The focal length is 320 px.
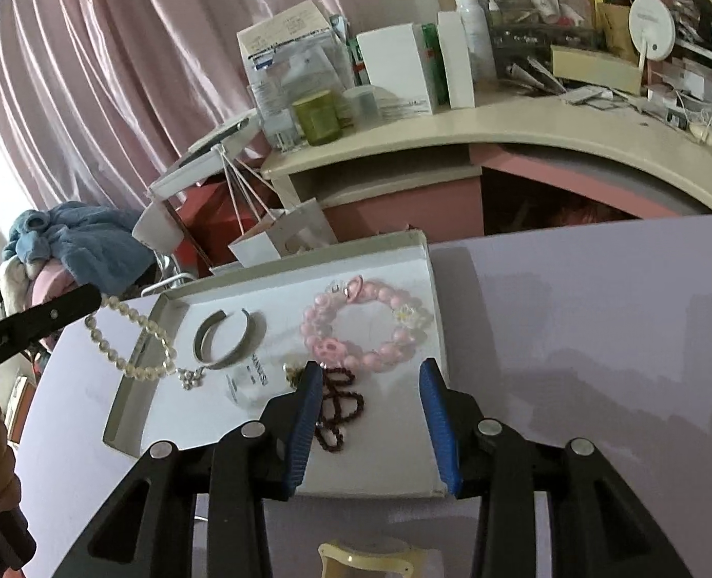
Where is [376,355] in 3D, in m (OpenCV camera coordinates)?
(0.013, 0.043, 0.203)

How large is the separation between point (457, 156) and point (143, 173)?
0.992 m

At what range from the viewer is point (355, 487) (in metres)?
0.155

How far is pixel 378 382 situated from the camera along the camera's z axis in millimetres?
198

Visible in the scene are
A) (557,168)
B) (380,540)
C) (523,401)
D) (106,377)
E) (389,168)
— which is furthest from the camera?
(389,168)

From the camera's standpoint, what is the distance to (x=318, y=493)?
0.142 metres

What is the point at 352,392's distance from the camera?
0.648 ft

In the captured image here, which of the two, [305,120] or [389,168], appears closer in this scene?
[305,120]

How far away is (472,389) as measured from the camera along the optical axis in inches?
6.88

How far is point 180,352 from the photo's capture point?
0.281m

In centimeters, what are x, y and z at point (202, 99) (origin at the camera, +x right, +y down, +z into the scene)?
(-47.0, -56.9, 74.8)

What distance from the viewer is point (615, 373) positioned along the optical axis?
142mm

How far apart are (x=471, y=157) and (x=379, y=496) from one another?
55.5cm

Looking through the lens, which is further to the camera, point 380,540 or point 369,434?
point 369,434

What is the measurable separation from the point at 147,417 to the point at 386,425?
0.232m

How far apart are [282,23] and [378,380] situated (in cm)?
72.4

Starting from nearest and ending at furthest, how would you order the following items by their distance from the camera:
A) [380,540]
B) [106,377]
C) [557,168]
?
[380,540]
[106,377]
[557,168]

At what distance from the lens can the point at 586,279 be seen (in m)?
0.192

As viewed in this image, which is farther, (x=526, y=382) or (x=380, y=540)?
(x=526, y=382)

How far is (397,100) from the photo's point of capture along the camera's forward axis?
51.8 cm

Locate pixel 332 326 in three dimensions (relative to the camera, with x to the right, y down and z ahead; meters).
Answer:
(-0.018, 0.028, 0.237)

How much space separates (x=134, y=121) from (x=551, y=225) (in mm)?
1267

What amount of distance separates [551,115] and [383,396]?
1.782 ft
